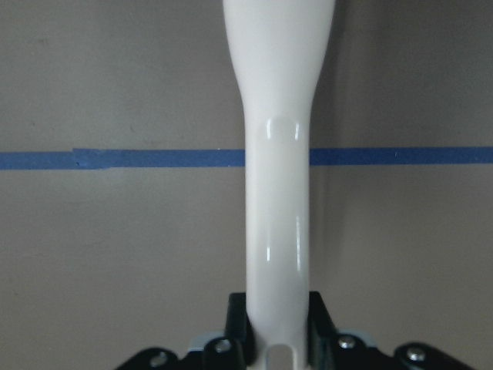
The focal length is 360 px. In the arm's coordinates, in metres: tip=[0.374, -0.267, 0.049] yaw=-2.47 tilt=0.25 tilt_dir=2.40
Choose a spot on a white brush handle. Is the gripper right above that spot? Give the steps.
White brush handle: pixel (278, 38)
Where the gripper would land: (275, 316)
Offset right in the image ~ 0.001 m
Offset up in the image ~ 0.115 m
Image right, in the arm's axes = (cos(yaw), sin(yaw)) = (cos(-2.47), sin(-2.47)) = (-0.783, -0.622)
Image up, in the arm's axes = (-sin(yaw), cos(yaw)) = (0.622, -0.783)
Move = offset right * image right + offset up * image up = 0.001 * (-0.783, -0.622) + 0.115 * (0.622, -0.783) = (0.071, -0.091) m
Target = tip + move = (0.374, -0.267) + (0.071, -0.091) = (0.445, -0.358) m
Distance to move = sqrt(0.071**2 + (-0.091)**2) = 0.115 m
Lined up (within 0.02 m)? 0.115 >= 0.02, so no
